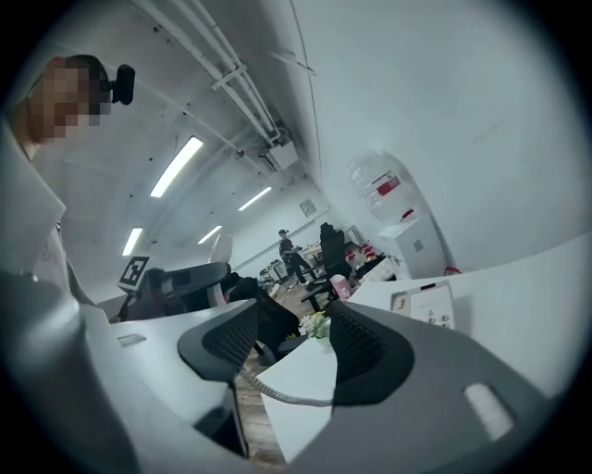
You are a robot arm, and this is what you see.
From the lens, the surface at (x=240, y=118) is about 212 cm away.
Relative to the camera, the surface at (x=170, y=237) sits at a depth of 400 cm.
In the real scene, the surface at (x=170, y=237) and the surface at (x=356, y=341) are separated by 585 cm, point to point.
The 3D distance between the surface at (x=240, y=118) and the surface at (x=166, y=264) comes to 519 cm.
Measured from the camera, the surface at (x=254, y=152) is 279 cm away.
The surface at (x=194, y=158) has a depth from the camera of 228 cm.
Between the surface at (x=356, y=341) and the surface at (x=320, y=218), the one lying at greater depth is the surface at (x=320, y=218).
